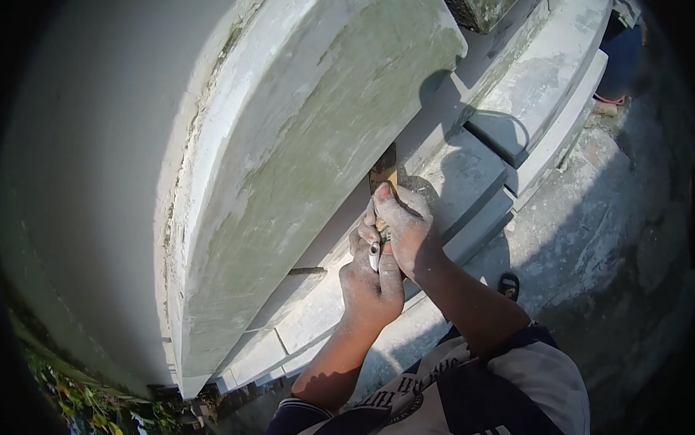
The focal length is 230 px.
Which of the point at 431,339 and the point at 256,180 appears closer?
the point at 256,180

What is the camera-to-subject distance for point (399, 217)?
8.68 inches

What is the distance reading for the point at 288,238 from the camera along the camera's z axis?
0.435 ft

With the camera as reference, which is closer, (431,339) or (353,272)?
(353,272)

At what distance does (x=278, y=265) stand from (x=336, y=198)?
6.3 centimetres

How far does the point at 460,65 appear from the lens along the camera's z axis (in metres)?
0.189

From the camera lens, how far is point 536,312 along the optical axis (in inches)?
33.57

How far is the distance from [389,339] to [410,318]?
244mm

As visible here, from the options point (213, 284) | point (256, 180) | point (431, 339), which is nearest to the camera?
point (256, 180)

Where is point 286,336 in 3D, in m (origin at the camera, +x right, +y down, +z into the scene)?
(-0.147, 0.286, 0.495)

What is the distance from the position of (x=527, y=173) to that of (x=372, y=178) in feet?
1.435

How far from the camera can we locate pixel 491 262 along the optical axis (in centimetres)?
106.8

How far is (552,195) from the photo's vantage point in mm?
858

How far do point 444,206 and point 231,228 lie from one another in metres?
0.265

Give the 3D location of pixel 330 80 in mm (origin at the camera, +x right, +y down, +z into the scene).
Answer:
(-6, -49, 72)

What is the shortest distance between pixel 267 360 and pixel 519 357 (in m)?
0.615

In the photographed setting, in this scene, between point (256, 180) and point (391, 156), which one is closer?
point (256, 180)

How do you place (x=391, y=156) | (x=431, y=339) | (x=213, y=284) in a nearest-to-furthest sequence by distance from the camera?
(x=213, y=284) → (x=391, y=156) → (x=431, y=339)

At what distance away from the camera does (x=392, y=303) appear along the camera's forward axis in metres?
0.232

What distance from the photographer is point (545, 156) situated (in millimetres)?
380

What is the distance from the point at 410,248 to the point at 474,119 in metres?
0.206

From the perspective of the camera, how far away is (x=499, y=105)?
0.238m

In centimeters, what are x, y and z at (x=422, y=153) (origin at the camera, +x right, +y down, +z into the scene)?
(9.6, -8.2, 28.0)
